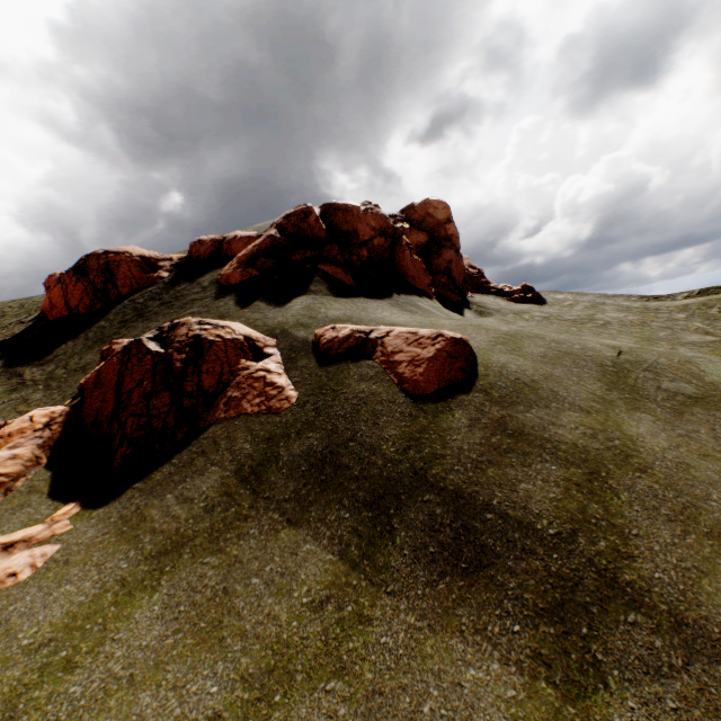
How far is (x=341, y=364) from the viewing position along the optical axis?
35.3 feet

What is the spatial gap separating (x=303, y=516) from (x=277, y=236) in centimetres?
1440

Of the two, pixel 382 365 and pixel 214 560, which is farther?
pixel 382 365

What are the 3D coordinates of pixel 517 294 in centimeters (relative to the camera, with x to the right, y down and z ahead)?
(1261, -529, 2892)

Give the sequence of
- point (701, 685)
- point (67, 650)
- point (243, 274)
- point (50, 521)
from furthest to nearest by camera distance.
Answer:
point (243, 274), point (50, 521), point (67, 650), point (701, 685)

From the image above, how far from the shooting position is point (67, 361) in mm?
15656

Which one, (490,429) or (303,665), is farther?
(490,429)

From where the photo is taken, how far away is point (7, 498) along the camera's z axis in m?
8.65

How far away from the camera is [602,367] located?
1160 cm

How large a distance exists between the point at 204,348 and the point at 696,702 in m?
11.9

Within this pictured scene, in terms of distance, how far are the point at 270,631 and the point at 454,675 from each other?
270 centimetres

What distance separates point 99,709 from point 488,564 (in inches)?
226

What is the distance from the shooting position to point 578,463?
24.1 feet

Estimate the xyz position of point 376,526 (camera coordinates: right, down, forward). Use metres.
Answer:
(0.30, 3.09, 6.71)

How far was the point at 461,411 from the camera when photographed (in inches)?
338

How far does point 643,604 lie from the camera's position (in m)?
5.17

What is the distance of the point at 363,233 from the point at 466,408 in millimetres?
13148

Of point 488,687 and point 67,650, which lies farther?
point 67,650

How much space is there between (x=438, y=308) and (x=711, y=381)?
35.4 feet

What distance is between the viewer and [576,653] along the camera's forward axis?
4816mm

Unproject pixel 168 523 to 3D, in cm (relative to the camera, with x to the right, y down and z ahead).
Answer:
(-398, 337, 746)

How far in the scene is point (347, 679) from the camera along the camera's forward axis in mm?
4832

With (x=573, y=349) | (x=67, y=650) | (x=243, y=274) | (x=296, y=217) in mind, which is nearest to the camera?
(x=67, y=650)
